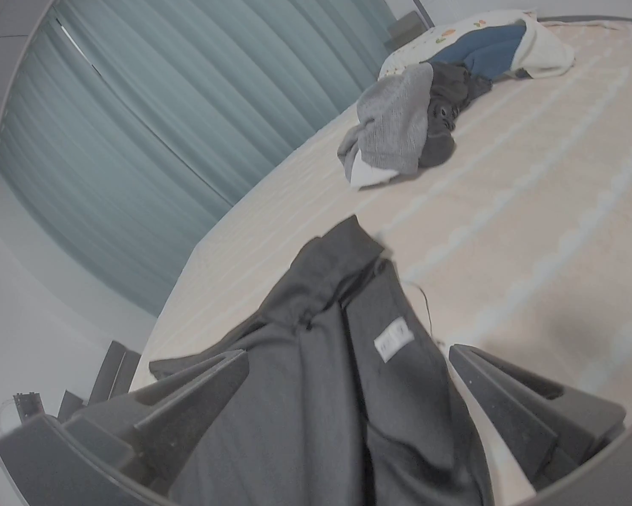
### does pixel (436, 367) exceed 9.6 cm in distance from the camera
Yep

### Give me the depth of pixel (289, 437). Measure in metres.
Around 0.164 m

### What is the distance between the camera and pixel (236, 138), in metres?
Around 1.298 m

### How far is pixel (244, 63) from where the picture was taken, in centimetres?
Around 103.7 cm

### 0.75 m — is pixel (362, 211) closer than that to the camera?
Yep

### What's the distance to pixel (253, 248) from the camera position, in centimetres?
Around 52.0 cm

